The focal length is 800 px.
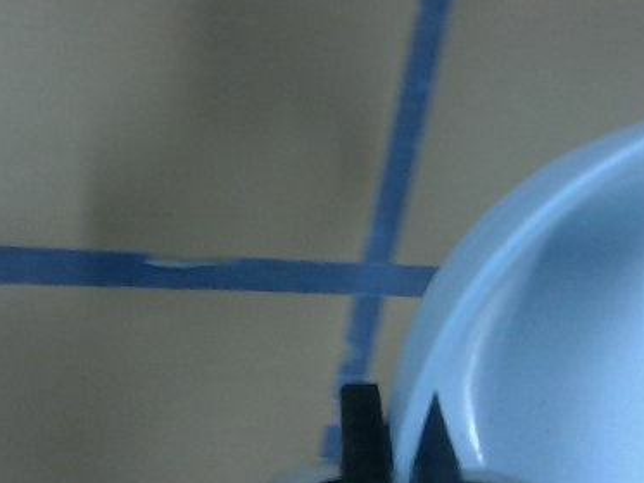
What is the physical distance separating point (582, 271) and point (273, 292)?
89 mm

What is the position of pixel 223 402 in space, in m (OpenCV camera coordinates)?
(-0.029, 0.047, 0.237)

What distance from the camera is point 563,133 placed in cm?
24.3

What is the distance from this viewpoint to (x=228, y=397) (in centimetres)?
23.6

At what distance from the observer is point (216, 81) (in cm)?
20.6

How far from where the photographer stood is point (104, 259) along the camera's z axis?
0.694 feet

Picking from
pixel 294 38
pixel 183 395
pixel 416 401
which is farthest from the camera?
pixel 183 395

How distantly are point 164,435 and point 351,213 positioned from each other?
0.274 feet

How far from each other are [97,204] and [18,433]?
0.068m

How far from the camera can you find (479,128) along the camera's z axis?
23.4 cm

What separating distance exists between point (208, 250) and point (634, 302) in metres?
0.109

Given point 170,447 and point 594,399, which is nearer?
point 594,399

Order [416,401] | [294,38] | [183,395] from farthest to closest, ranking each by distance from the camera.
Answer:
[183,395]
[294,38]
[416,401]

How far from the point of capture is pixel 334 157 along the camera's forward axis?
8.78 inches

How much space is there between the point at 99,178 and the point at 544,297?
11.3cm

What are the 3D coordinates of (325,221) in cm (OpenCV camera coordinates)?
(0.1, -0.6, 22.8)

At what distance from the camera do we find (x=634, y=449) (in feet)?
0.610

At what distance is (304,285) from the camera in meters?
0.233

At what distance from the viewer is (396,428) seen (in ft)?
0.465

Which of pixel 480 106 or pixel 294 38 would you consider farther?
pixel 480 106

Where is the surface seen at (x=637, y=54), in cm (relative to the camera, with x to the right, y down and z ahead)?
(9.6, -5.7, 24.3)

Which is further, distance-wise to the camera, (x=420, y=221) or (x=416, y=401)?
(x=420, y=221)

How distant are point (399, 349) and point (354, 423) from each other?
4.29 inches
